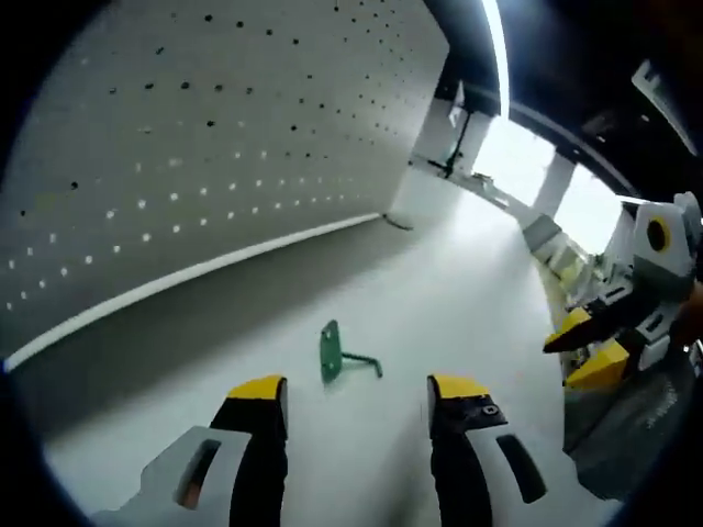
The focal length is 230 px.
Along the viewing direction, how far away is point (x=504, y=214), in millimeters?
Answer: It's about 1291 mm away.
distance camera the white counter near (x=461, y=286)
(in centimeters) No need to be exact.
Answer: About 29 cm.
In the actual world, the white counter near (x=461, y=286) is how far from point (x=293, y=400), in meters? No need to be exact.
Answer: Just about 0.25 m.
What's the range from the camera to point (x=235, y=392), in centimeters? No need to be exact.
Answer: 8 cm or so.
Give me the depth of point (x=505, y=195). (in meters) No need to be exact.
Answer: I'd say 3.98 m.
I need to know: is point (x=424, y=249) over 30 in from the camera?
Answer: Nope
